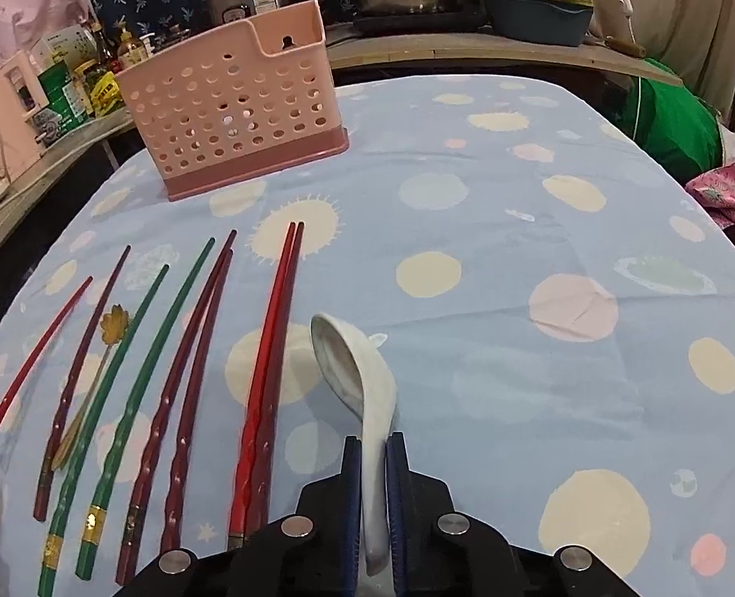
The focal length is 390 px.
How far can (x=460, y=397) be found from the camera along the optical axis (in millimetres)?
159

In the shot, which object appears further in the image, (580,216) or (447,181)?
(447,181)

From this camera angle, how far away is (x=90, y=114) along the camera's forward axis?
2.560ft

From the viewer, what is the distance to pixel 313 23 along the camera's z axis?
0.30 meters

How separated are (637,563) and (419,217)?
0.22 metres

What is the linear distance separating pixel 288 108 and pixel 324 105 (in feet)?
0.10

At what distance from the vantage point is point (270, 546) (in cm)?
6.0

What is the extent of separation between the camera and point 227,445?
0.16 meters

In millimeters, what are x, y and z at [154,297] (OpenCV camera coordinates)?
(-148, -5, 248)

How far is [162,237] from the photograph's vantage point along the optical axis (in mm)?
303

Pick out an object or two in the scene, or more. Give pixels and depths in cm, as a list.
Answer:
- white spoon (353, 369): 14.6 cm

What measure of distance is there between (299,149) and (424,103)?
174mm

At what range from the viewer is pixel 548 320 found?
0.18m

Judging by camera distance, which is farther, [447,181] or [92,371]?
[447,181]

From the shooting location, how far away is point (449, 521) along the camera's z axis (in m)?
0.07

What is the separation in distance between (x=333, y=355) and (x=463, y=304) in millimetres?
74

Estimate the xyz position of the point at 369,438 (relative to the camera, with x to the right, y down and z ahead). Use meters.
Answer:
(0.001, 0.043, 0.116)

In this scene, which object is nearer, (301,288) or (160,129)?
(301,288)
